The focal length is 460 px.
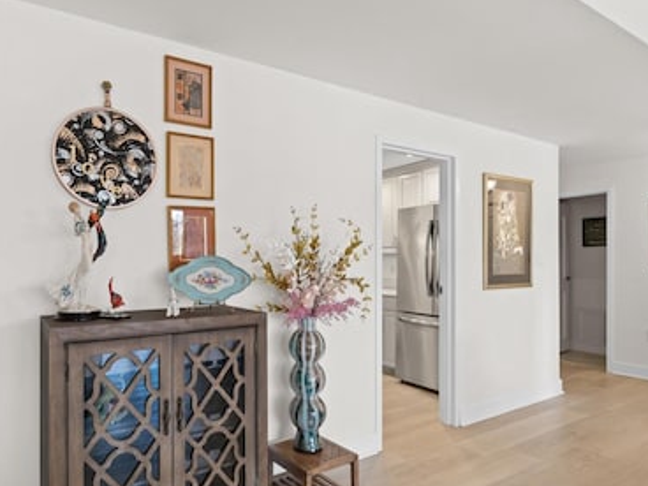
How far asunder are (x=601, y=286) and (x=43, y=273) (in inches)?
239

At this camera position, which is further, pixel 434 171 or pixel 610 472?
pixel 434 171

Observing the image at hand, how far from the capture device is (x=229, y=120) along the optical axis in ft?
7.54

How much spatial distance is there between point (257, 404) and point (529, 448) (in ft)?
6.66

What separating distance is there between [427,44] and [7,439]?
2481 millimetres

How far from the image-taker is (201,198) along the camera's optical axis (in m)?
2.16

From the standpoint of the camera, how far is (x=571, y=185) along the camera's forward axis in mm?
5510

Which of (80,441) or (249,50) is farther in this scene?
(249,50)

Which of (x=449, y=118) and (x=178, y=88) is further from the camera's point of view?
(x=449, y=118)

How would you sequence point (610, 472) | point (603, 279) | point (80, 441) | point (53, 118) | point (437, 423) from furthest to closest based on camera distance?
point (603, 279) → point (437, 423) → point (610, 472) → point (53, 118) → point (80, 441)

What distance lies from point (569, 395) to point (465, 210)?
6.82 ft

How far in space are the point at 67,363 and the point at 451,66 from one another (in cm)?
228

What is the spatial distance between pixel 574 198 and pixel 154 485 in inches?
225

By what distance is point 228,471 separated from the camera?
1.83 m

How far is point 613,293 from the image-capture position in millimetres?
5213

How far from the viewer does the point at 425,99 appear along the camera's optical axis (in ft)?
10.0

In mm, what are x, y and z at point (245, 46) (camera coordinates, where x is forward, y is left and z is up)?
(2194, 389, 938)

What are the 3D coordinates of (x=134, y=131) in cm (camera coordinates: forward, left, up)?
(196, 85, 49)

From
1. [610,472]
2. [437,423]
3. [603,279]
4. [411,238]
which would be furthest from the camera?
[603,279]

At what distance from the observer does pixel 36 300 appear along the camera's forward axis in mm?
1702

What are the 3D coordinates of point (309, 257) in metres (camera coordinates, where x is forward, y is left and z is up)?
(2.36, 0.09, -0.08)

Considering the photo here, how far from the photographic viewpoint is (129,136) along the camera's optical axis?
1947mm

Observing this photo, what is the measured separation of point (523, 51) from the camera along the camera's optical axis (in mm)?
2349
